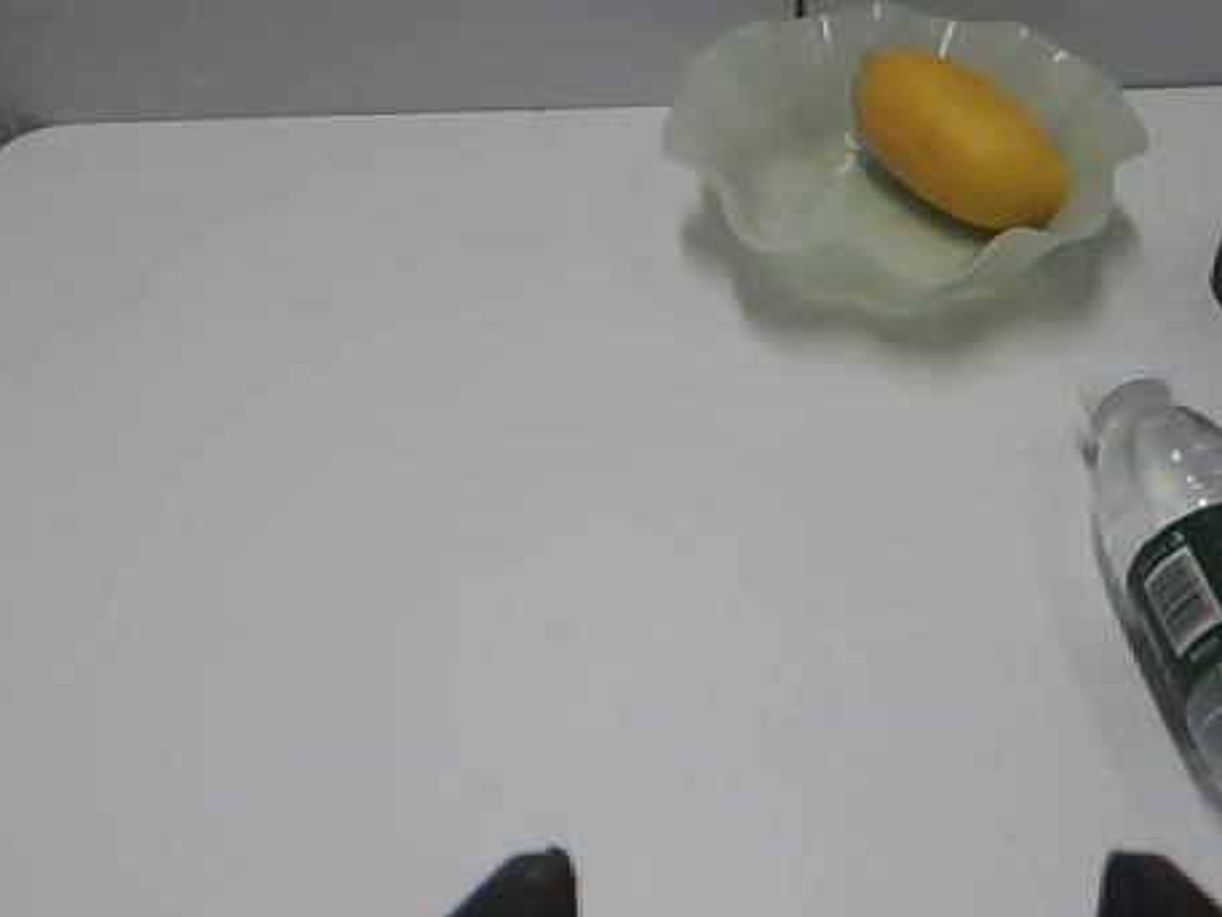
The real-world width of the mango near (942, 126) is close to 2 inches.
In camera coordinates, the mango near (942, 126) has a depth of 23 inches.
